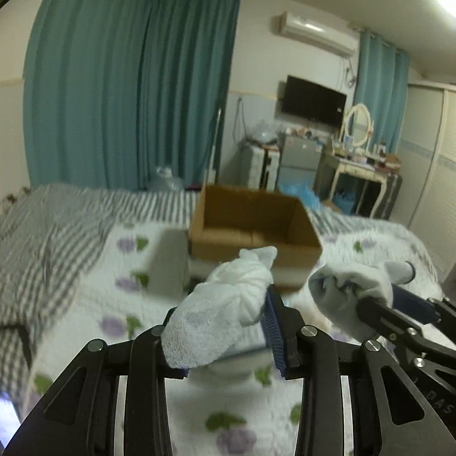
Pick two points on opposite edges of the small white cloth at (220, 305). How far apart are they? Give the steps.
True size ≈ 2.9 cm
Edge pixels: (199, 284), (243, 328)
Size in the image = √((243 - 199)² + (328 - 284)²) = 62 px
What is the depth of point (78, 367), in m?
0.051
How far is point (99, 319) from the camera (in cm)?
27.1
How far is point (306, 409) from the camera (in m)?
0.046
